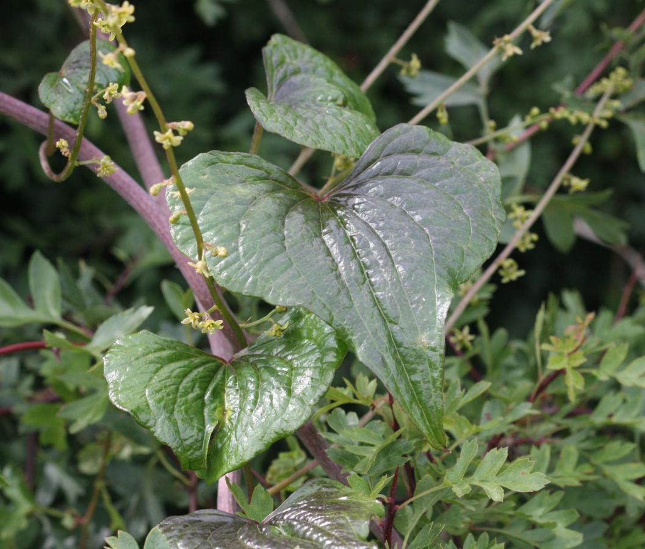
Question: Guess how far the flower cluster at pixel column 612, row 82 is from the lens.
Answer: 350 millimeters, roughly.

